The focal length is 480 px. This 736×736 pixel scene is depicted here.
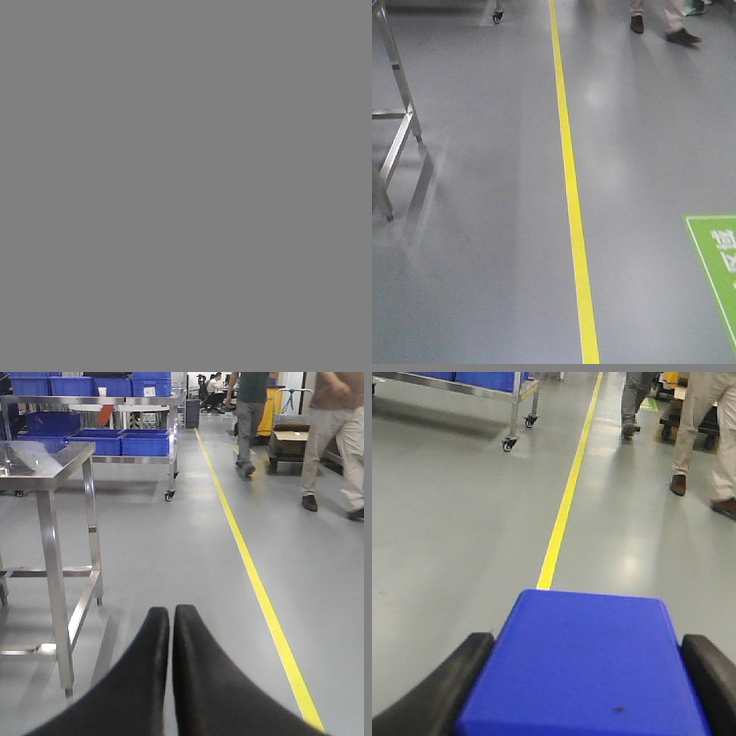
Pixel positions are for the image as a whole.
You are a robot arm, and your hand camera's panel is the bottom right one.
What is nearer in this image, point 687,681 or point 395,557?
point 687,681

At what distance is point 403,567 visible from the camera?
6.565 feet

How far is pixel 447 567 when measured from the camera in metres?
2.05

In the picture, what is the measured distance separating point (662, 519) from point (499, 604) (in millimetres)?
1311

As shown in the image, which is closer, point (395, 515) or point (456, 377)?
point (395, 515)

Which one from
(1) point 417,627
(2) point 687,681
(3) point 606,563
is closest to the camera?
(2) point 687,681

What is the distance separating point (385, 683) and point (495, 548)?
0.89 meters

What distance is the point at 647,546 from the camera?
2456mm

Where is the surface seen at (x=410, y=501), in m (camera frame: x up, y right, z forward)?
(0.262, -0.720, 2.515)

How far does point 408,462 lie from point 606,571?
58.41 inches

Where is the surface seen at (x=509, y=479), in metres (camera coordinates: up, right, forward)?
(0.454, -0.266, 2.987)

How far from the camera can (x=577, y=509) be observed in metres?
2.74

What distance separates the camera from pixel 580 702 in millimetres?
95

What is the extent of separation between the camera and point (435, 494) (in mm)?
2651

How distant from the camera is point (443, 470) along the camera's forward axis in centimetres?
295.8

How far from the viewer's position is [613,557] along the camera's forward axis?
7.597 ft

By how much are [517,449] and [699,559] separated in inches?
64.86

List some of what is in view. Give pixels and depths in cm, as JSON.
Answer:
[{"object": "grey floor", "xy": [423, 554], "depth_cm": 210.9}, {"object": "blue block", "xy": [585, 707], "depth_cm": 9.3}]
